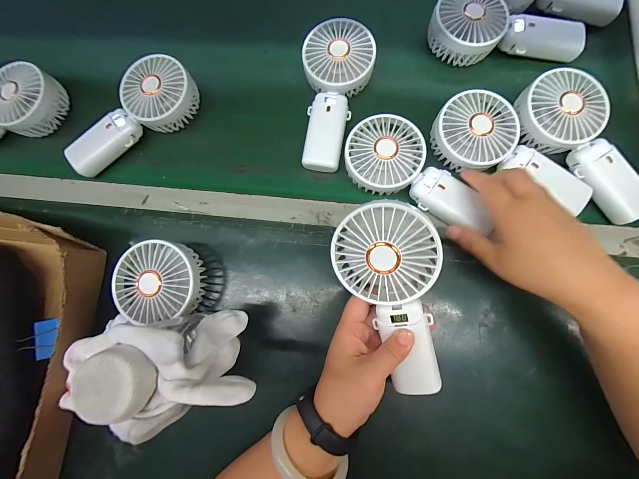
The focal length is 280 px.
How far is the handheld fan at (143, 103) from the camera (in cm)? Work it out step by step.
Edge pixels: (65, 158), (190, 74)
Actual size ~ 19.6 cm
Size in pixels = sqrt((190 - 65)**2 + (158 - 74)**2) = 151 px
Depth = focal length * actual size / size in pixels = 280 * 19.6 / 151 = 36.3 cm
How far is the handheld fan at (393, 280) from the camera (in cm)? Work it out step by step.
Edge pixels: (398, 201), (398, 393)
Actual size ~ 16.8 cm
Size in pixels = 393 - 201 = 192 px
Depth = focal length * actual size / size in pixels = 280 * 16.8 / 192 = 24.5 cm
